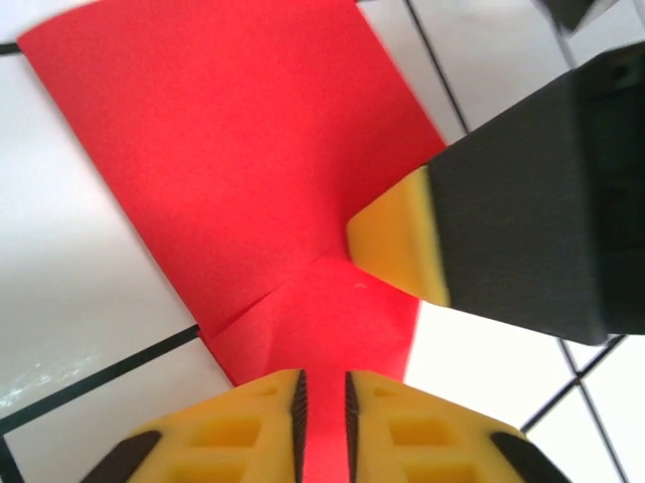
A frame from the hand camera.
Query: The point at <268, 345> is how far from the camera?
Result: around 13 cm
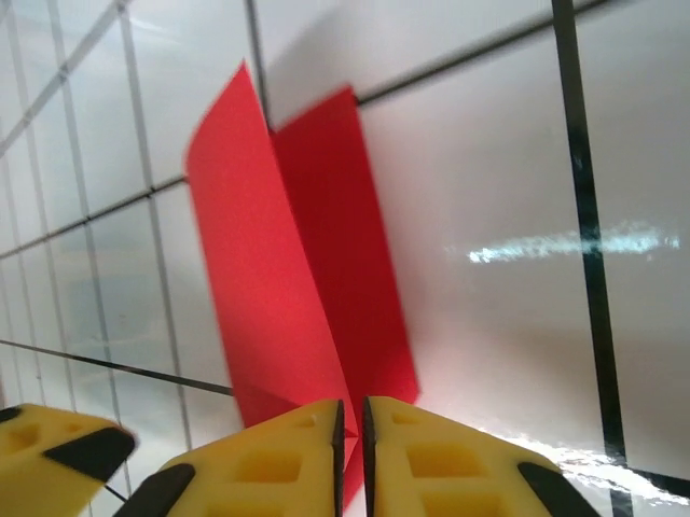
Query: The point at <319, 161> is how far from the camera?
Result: around 14 cm
